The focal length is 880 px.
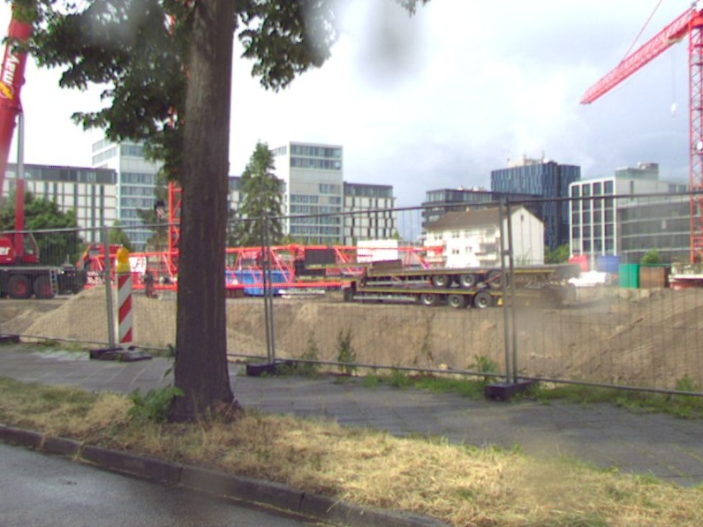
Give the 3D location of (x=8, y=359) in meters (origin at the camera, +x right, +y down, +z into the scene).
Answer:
(-5.33, 1.45, 13.43)

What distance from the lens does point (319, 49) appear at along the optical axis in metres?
9.23

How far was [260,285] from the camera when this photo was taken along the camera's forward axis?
11473 mm

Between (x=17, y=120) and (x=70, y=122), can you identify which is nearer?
(x=70, y=122)

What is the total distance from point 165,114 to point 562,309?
101ft

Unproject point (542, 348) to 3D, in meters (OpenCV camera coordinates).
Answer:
(7.26, 3.14, 34.14)

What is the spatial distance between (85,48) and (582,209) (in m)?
5.19

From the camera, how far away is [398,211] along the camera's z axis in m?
9.96

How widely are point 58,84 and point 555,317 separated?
95.5 ft

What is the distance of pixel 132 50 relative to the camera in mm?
9279

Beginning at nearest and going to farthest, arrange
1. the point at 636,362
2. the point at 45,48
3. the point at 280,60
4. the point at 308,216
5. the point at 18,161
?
1. the point at 45,48
2. the point at 280,60
3. the point at 308,216
4. the point at 636,362
5. the point at 18,161

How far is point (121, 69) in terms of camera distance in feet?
27.9

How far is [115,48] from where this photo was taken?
27.8 ft

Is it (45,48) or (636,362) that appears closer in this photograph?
(45,48)

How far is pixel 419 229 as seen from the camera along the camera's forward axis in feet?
31.6

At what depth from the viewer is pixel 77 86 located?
8.90 m

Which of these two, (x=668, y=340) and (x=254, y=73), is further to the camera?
(x=668, y=340)

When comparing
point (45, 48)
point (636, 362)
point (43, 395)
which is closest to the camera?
point (45, 48)

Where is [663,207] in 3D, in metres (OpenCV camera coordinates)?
(2.81, -0.50, 8.12)

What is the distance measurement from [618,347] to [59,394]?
25.8 metres

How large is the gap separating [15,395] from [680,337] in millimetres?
25614

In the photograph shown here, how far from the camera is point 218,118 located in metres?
7.21

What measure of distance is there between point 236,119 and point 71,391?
3975 mm
